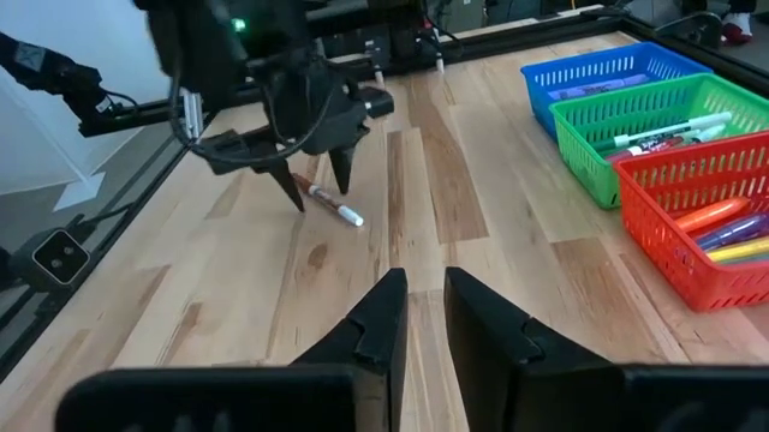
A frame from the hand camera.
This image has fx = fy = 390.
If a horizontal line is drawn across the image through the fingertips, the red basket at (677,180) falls above it.
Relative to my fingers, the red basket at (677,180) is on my right.
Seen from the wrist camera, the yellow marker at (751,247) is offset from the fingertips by 23.1 centimeters right.
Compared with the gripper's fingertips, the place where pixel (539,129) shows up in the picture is higher.
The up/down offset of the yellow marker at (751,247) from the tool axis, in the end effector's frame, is 5.5 centimeters down.
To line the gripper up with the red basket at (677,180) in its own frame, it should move 20.5 centimeters right and 2.1 centimeters down.
